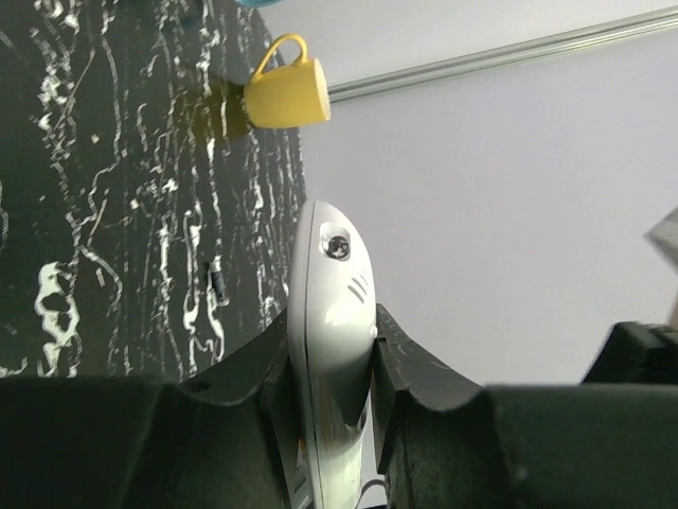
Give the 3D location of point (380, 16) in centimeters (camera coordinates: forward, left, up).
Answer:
(73.2, -7.2, 43.2)

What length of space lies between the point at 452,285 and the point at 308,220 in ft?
2.379

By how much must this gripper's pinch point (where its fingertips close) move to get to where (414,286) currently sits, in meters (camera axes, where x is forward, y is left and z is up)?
(0.656, -0.146, -0.036)

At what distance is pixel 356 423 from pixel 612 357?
138mm

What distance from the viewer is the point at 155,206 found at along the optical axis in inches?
12.36

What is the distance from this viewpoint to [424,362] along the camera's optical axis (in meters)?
0.089

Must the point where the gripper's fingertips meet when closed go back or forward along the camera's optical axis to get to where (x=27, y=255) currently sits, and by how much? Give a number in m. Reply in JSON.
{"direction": "forward", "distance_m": 0.052}

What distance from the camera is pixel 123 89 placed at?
29.8cm

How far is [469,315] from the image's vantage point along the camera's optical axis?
77.6cm

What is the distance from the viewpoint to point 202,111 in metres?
0.421

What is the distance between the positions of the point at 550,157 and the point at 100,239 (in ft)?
2.638

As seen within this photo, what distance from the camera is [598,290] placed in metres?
0.741

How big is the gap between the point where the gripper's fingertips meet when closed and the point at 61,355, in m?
0.159

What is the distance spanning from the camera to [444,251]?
807mm

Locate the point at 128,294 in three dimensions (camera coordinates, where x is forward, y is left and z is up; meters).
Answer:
(0.269, 0.139, -0.024)

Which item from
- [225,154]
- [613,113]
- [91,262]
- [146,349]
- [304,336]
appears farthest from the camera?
[613,113]

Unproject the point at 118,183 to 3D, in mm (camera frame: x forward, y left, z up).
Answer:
(276, 150, 50)

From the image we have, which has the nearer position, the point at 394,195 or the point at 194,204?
the point at 194,204

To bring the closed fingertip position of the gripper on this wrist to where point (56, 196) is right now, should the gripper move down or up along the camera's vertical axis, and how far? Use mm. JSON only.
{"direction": "up", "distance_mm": 53}

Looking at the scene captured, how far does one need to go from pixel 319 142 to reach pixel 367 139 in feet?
0.344

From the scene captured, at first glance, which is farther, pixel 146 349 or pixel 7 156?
pixel 146 349

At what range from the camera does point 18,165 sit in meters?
0.205

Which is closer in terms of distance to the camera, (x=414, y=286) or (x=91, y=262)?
(x=91, y=262)

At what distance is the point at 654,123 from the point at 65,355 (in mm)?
976

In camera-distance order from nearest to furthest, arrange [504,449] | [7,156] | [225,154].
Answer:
[504,449]
[7,156]
[225,154]

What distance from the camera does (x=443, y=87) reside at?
0.871 m

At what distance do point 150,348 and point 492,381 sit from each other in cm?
63.9
